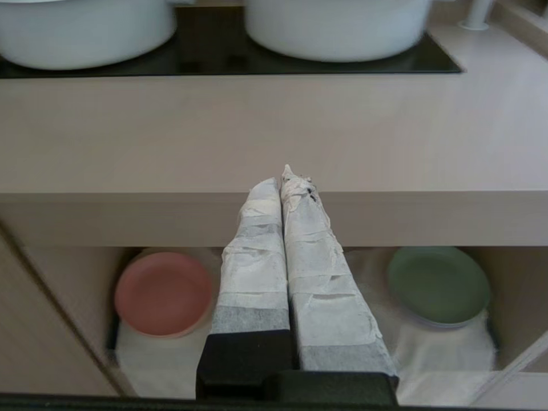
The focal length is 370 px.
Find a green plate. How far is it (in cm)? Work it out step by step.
Position in the image: (438, 284)
Edges: (387, 285), (490, 285)
Size in pixels = 490 - 387 = 103 px
Real size ≈ 19.8 cm
Distance = focal length × real size / size in pixels = 370 × 19.8 / 103 = 71.1 cm
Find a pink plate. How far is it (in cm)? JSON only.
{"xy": [164, 293], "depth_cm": 76.9}
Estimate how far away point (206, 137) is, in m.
0.46
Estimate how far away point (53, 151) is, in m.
0.44
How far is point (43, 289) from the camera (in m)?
0.52
